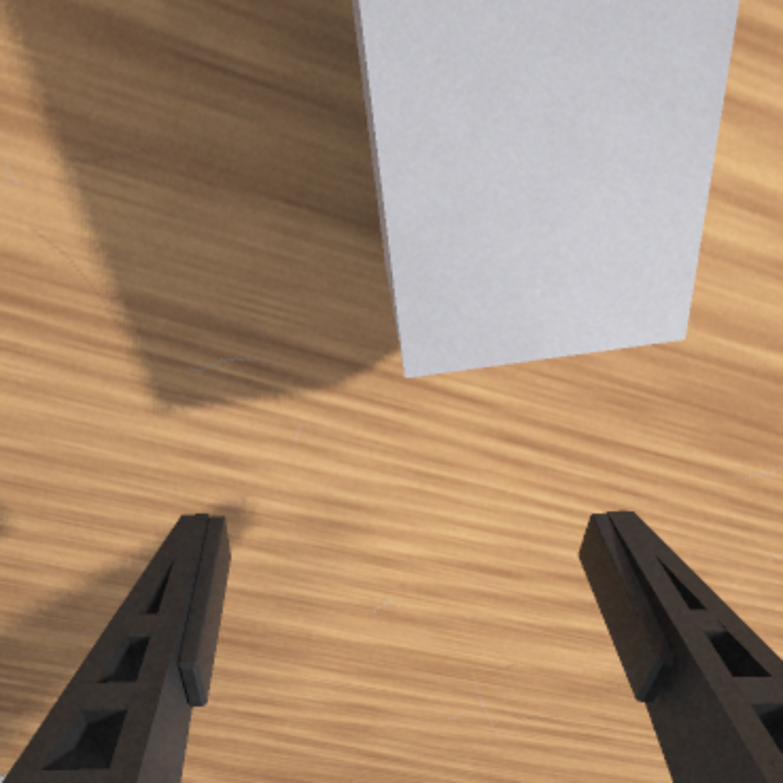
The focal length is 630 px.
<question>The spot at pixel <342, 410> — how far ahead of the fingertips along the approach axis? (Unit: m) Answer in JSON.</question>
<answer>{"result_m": 0.05}</answer>
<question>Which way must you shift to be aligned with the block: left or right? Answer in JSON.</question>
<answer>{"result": "right"}</answer>
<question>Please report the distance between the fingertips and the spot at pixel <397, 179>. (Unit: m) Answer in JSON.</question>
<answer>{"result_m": 0.05}</answer>
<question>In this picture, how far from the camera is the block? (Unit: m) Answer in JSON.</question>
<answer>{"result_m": 0.07}</answer>
